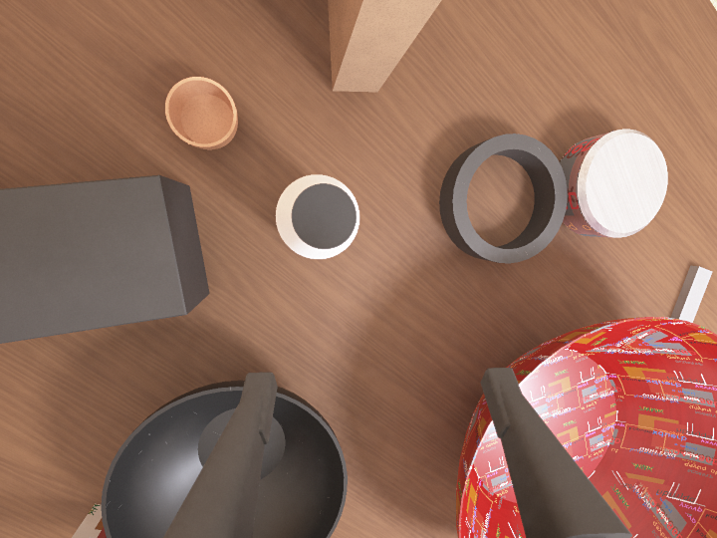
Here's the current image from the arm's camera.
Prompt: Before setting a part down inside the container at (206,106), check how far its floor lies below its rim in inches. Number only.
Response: 0.7

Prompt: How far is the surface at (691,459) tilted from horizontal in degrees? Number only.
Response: 57

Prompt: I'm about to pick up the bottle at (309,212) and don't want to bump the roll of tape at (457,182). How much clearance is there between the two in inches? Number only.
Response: 3.2

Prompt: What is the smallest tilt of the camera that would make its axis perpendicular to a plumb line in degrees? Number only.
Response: 76

